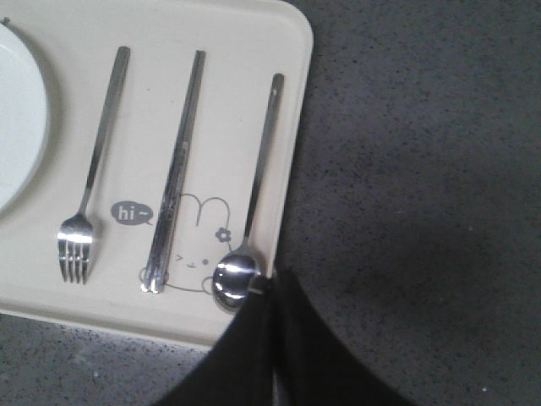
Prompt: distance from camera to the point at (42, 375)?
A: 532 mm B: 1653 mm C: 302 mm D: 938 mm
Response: C

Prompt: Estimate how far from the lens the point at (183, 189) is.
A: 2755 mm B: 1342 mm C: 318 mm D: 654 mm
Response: C

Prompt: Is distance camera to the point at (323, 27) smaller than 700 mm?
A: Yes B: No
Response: A

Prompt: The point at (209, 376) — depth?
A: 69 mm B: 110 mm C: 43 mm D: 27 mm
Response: A

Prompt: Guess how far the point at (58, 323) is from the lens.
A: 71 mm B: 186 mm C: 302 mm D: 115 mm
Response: C

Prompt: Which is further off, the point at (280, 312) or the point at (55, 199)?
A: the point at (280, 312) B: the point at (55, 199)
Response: B

